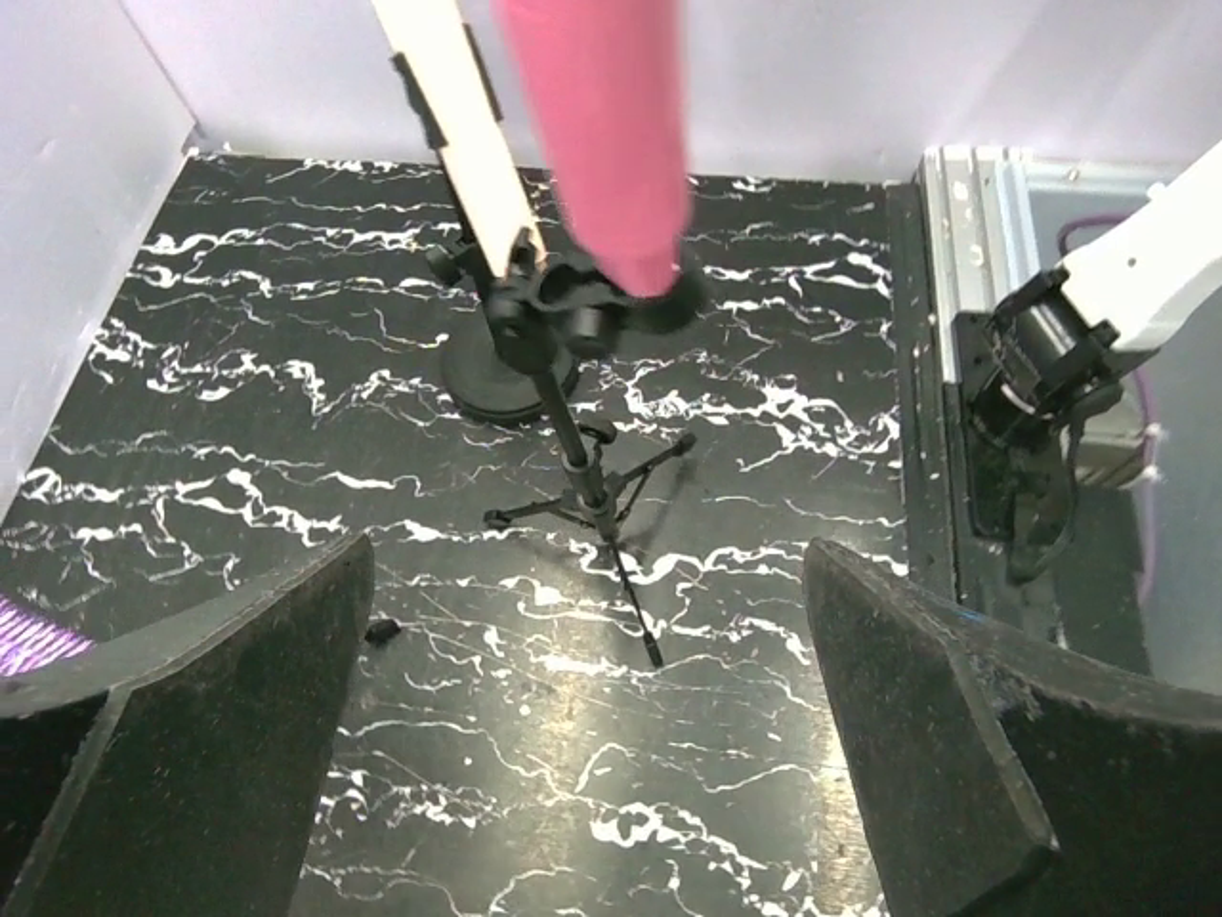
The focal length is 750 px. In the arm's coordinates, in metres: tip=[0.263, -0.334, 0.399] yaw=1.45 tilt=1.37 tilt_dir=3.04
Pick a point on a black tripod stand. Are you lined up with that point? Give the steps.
Black tripod stand: at (592, 497)
Where the gripper would land if lowered straight down: (625, 769)
Error right in the image ~ -0.018 m
Error up in the image ~ 0.159 m
Image right, in the arm's axes = (cos(yaw), sin(yaw)) = (cos(1.45), sin(1.45)) = (0.121, 0.993)
Image up, in the arm's axes = (-sin(yaw), cos(yaw)) = (-0.993, 0.121)
Move = error right * image right + error up * image up = -0.018 * (0.121, 0.993) + 0.159 * (-0.993, 0.121) = (-0.160, 0.001) m
Goal = tip + move = (0.263, -0.334) + (-0.160, 0.001) = (0.103, -0.333) m
Distance to move = sqrt((-0.160)**2 + 0.001**2) = 0.160 m
Lined up (within 0.02 m)? 0.160 >= 0.02, so no
